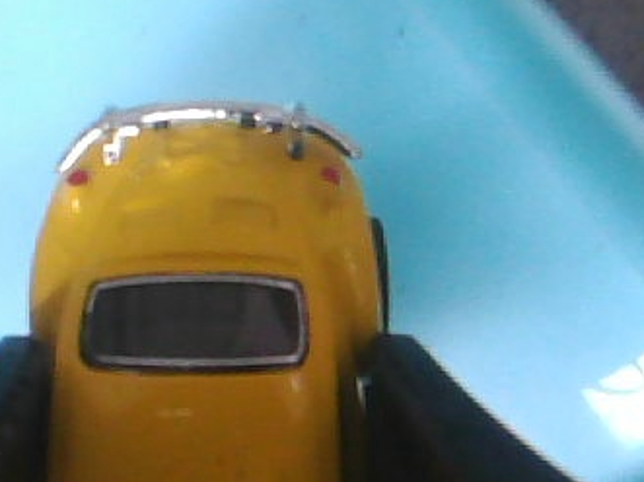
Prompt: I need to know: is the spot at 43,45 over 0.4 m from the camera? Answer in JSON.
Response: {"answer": false}

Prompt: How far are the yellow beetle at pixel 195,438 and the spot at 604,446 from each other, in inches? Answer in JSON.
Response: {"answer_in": 7}

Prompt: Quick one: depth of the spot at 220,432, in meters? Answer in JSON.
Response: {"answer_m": 0.10}

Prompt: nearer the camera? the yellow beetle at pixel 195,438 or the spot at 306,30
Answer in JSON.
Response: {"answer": "yellow beetle at pixel 195,438"}

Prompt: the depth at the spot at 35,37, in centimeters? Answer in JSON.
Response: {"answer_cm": 29}

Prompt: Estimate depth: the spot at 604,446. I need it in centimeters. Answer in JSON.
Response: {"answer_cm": 27}

